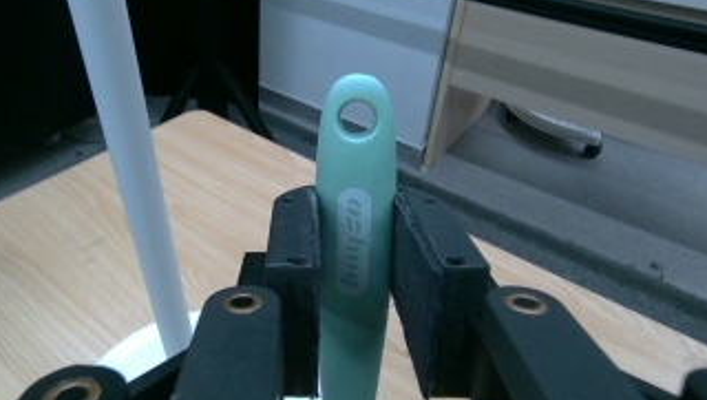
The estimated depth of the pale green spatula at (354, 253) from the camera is 10.6 centimeters.
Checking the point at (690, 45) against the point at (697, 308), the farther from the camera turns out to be the point at (697, 308).
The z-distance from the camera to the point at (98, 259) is 48.4 centimeters.
